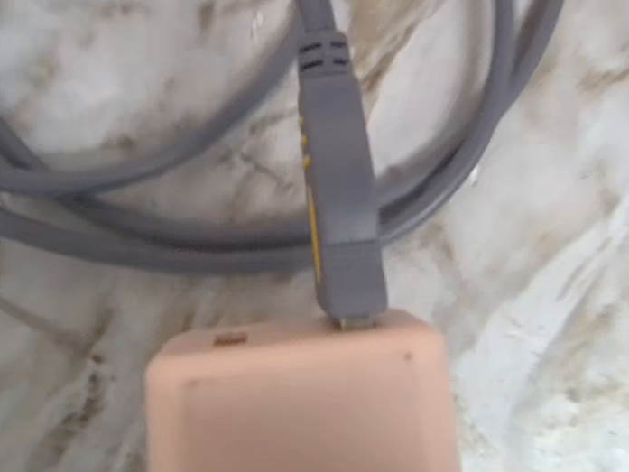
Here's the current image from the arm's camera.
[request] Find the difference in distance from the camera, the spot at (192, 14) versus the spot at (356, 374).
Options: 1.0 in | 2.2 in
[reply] 2.2 in
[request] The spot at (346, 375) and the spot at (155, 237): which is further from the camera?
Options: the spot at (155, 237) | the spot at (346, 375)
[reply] the spot at (155, 237)
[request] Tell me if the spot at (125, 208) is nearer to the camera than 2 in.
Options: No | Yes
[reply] No
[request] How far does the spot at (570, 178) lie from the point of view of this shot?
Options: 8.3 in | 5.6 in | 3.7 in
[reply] 5.6 in
